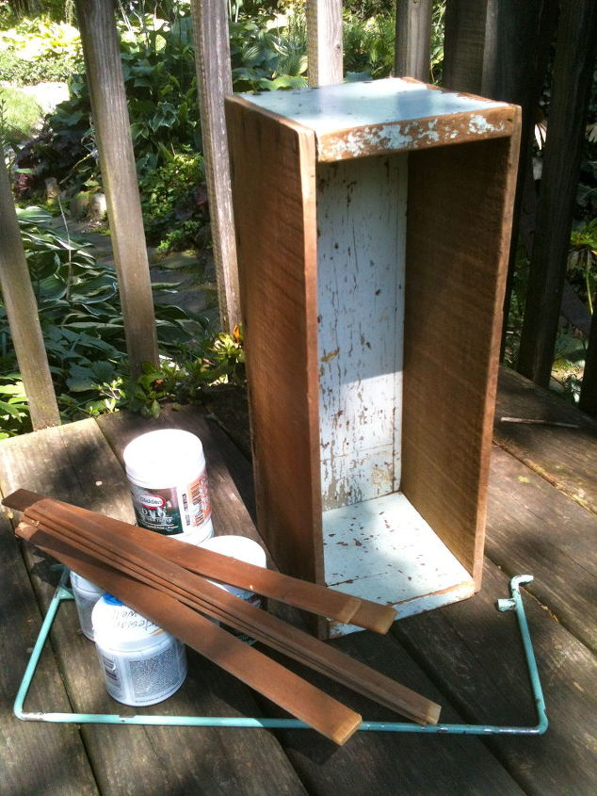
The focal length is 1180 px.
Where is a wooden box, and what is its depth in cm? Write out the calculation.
Pixel: (374, 327)
Opposite edges: (351, 628), (370, 82)
Size in pixels = sqrt((370 - 351)^2 + (628 - 82)^2) = 546 px
Physical size: about 46.9 cm
Depth = focal length * physical size / size in pixels = 1180 * 46.9 / 546 = 101.4 cm
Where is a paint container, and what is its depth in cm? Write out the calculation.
Pixel: (169, 484)
Opposite edges: (152, 431), (191, 544)
Size in pixels = sqrt((191 - 152)^2 + (544 - 431)^2) = 120 px
Physical size: about 10.2 cm
Depth = focal length * physical size / size in pixels = 1180 * 10.2 / 120 = 100.3 cm
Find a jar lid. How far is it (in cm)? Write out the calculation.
Pixel: (164, 457)
Opposite edges: (124, 462), (202, 451)
Size in pixels = sqrt((202 - 124)^2 + (462 - 451)^2) = 79 px
Physical size: about 6.8 cm
Depth = focal length * physical size / size in pixels = 1180 * 6.8 / 79 = 101.6 cm
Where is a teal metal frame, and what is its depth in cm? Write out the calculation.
Pixel: (281, 723)
Opposite edges: (17, 693), (540, 686)
Size in pixels = sqrt((540 - 17)^2 + (693 - 686)^2) = 523 px
Physical size: about 40.5 cm
Depth = focal length * physical size / size in pixels = 1180 * 40.5 / 523 = 91.4 cm
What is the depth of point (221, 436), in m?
1.263
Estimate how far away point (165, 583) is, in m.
0.944
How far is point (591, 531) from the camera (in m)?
1.085
